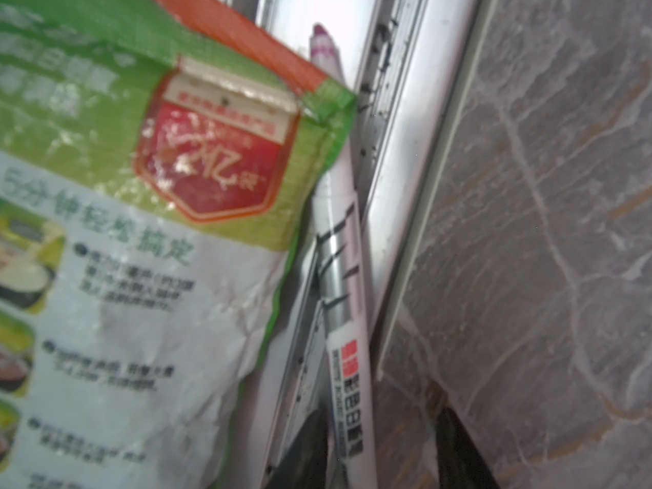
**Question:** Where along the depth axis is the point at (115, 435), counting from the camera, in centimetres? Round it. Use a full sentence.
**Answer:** The range from the camera to the point at (115, 435) is 7cm.

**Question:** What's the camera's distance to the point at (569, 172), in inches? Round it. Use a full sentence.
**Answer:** The camera is separated from the point at (569, 172) by 3in.

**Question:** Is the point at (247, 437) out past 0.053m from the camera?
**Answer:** Yep

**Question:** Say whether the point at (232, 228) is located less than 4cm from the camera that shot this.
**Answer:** Nope

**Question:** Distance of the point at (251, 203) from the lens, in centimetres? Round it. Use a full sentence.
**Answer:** The z-distance from the camera to the point at (251, 203) is 7cm.

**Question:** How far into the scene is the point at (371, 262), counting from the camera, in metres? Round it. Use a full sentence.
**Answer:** The point at (371, 262) is at a depth of 0.09m.

